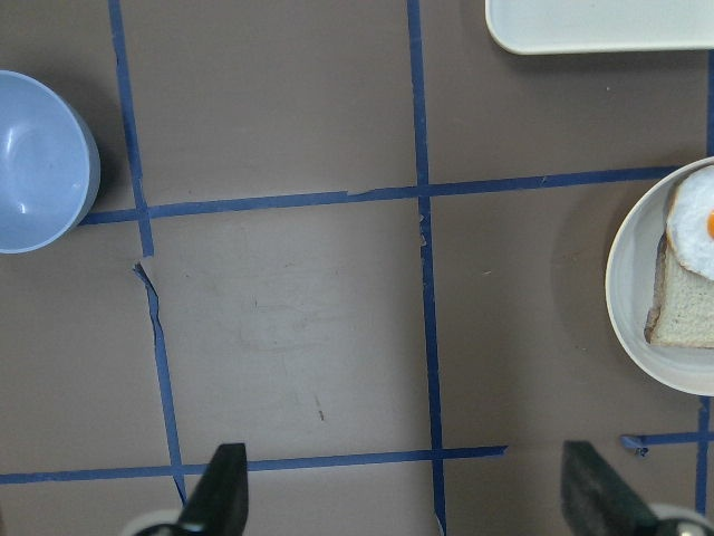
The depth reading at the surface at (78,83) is 43.0 cm.
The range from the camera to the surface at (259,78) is 42.7 cm.
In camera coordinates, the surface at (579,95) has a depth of 42.5 cm.
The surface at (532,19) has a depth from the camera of 41.4 cm.
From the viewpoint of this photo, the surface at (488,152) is 43.3 cm away.
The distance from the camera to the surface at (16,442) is 48.0 cm.
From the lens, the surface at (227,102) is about 43.1 cm away.
